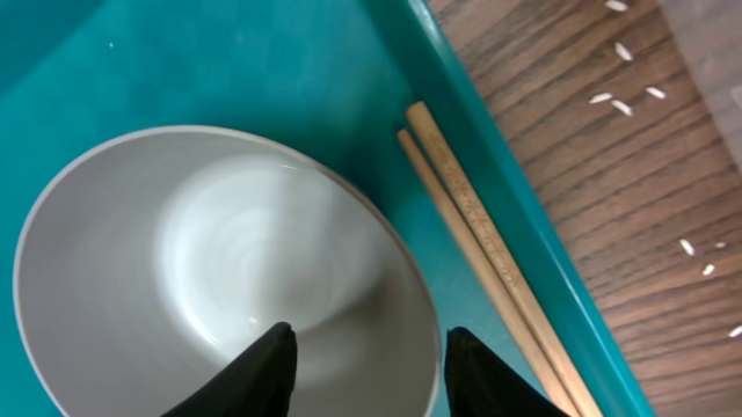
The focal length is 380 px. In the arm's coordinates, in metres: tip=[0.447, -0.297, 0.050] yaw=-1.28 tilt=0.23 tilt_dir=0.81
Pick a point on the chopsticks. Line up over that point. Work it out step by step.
Chopsticks: at (487, 250)
Going straight down, the gripper lands at: (385, 266)
Gap right in the picture ≈ 0.036 m
Gap up in the picture ≈ 0.010 m
Picture right, in the arm's axes = (cos(yaw), sin(yaw)) = (cos(-1.28), sin(-1.28)) = (0.287, -0.958)
Picture up, in the arm's axes = (-sin(yaw), cos(yaw)) = (0.958, 0.287)
Move = gap right × picture right + gap up × picture up = 0.036 × (0.287, -0.958) + 0.010 × (0.958, 0.287) = (0.020, -0.032) m
Goal = tip + move = (0.447, -0.297) + (0.020, -0.032) = (0.467, -0.329) m
Distance to move = √(0.020² + (-0.032)²) = 0.038 m
Already lined up (within 0.02 m)? 0.038 ≥ 0.02, so no
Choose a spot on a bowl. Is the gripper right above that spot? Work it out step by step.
Bowl: at (220, 266)
Going straight down, the gripper lands at: (385, 266)
Gap right in the picture ≈ -0.061 m
Gap up in the picture ≈ -0.001 m
Picture right, in the arm's axes = (cos(yaw), sin(yaw)) = (cos(-1.28), sin(-1.28)) = (0.287, -0.958)
Picture up, in the arm's axes = (-sin(yaw), cos(yaw)) = (0.958, 0.287)
Move = gap right × picture right + gap up × picture up = -0.061 × (0.287, -0.958) + (-0.001) × (0.958, 0.287) = (-0.018, 0.058) m
Goal = tip + move = (0.447, -0.297) + (-0.018, 0.058) = (0.429, -0.239) m
Distance to move = √((-0.018)² + 0.058²) = 0.061 m
Lined up (within 0.02 m)? 0.061 ≥ 0.02, so no
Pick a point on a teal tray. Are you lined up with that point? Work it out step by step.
Teal tray: at (174, 58)
Going straight down, the gripper lands at: (385, 266)
Gap right in the picture ≈ -0.074 m
Gap up in the picture ≈ 0.073 m
Picture right, in the arm's axes = (cos(yaw), sin(yaw)) = (cos(-1.28), sin(-1.28)) = (0.287, -0.958)
Picture up, in the arm's axes = (-sin(yaw), cos(yaw)) = (0.958, 0.287)
Move = gap right × picture right + gap up × picture up = -0.074 × (0.287, -0.958) + 0.073 × (0.958, 0.287) = (0.049, 0.092) m
Goal = tip + move = (0.447, -0.297) + (0.049, 0.092) = (0.496, -0.205) m
Distance to move = √(0.049² + 0.092²) = 0.104 m
Lined up (within 0.02 m)? 0.104 ≥ 0.02, so no
